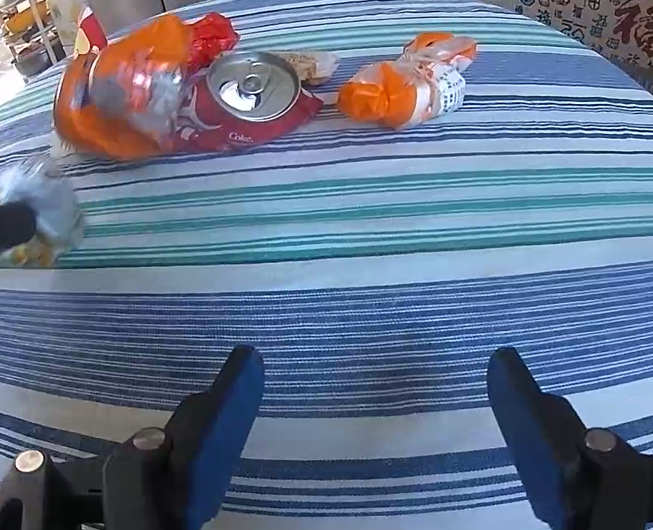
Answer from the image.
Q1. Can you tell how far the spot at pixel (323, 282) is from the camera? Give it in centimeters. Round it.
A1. Roughly 18 cm

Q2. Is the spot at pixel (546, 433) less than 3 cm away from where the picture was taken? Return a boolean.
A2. False

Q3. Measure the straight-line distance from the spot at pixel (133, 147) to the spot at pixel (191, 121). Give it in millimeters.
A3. Roughly 37 mm

